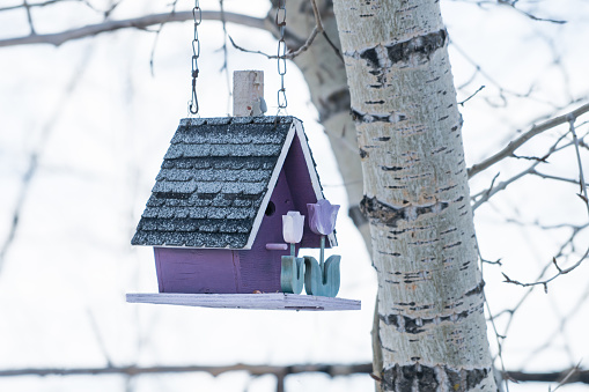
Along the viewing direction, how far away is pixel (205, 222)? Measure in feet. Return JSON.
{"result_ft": 4.0}

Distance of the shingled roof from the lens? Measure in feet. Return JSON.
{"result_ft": 4.1}

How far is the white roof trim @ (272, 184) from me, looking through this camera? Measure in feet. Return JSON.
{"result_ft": 4.0}

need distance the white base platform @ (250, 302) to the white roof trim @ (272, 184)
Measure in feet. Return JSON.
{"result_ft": 0.4}

